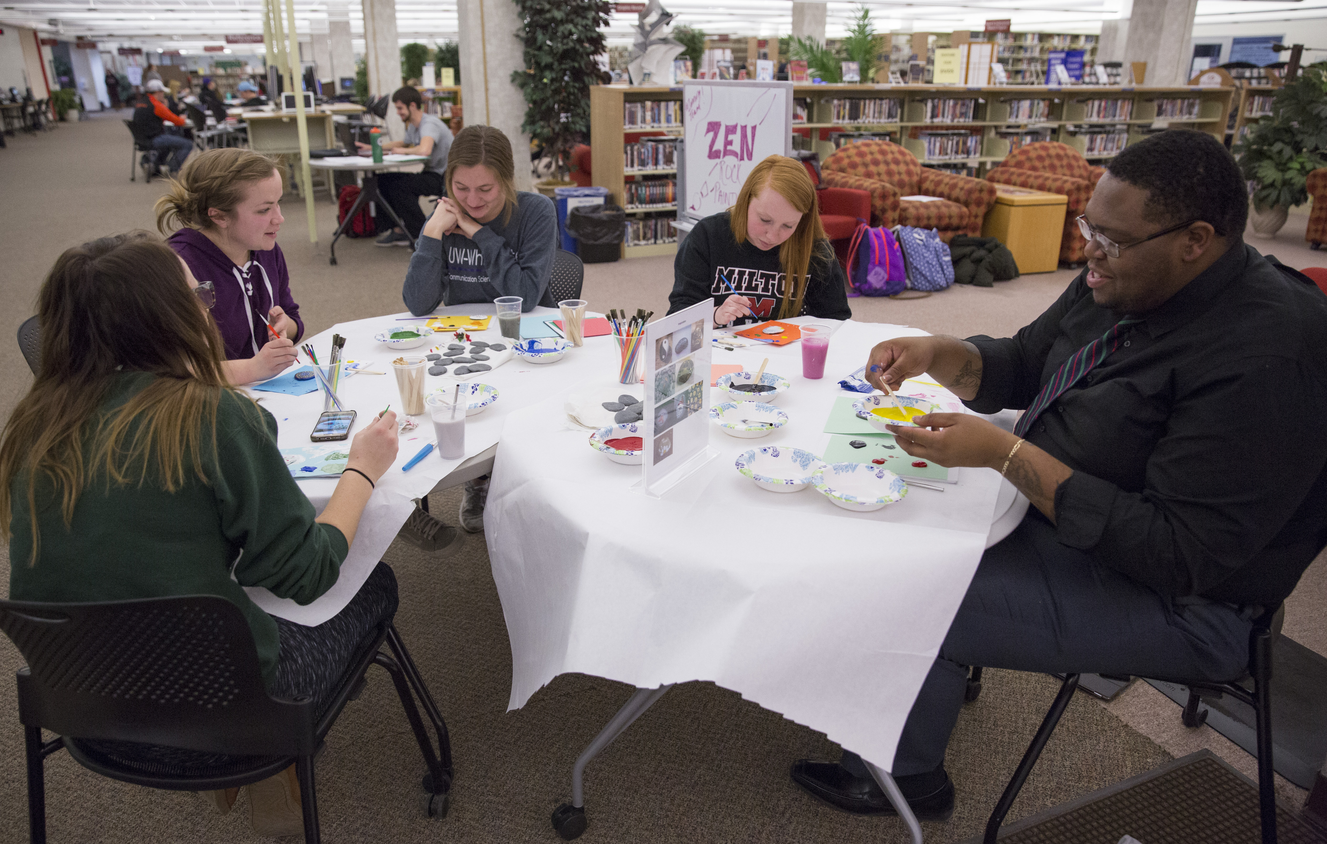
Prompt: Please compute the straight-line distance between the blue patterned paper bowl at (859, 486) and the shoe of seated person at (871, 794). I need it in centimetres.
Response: 60.7 centimetres.

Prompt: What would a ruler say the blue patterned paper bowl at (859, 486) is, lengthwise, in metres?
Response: 0.142 metres.

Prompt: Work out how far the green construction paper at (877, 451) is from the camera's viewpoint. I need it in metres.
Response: 1.614 metres.

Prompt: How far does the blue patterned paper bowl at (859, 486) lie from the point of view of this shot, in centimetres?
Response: 148.0 centimetres.

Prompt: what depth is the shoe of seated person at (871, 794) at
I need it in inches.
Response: 67.7 inches.

